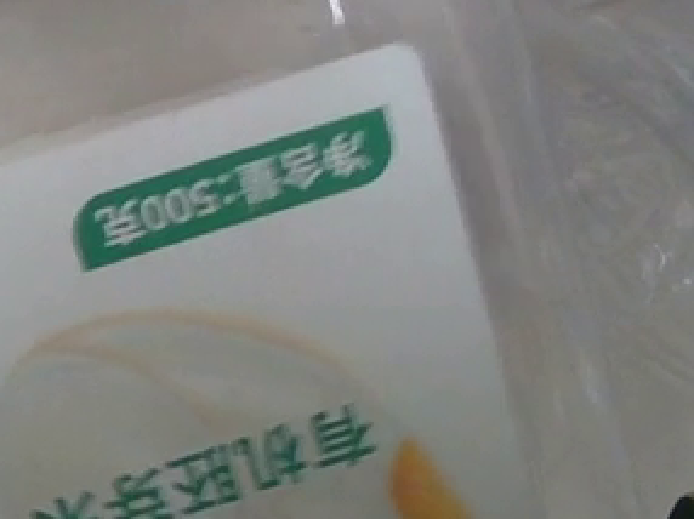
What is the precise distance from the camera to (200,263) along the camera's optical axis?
0.08m

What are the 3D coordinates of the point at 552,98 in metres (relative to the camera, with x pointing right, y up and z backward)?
(0.030, 0.024, -0.146)

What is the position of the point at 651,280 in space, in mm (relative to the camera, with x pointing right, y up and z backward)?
(46, -3, -156)

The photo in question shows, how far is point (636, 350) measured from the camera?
6.23 inches

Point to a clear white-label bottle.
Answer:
[190, 408]

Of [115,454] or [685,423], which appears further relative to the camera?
[685,423]

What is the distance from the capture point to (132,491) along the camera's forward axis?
8.3 centimetres

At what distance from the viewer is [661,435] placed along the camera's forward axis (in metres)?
0.16

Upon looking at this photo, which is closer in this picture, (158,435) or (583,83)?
(158,435)

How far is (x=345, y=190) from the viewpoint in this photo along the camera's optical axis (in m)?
0.08

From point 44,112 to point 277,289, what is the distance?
1.00 inches

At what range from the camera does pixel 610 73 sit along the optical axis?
0.15 metres

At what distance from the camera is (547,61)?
0.14 meters

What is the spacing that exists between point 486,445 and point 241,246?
0.095 feet

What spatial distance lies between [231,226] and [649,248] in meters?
0.09

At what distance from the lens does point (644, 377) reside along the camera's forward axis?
0.16m

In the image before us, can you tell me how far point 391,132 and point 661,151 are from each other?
82 mm
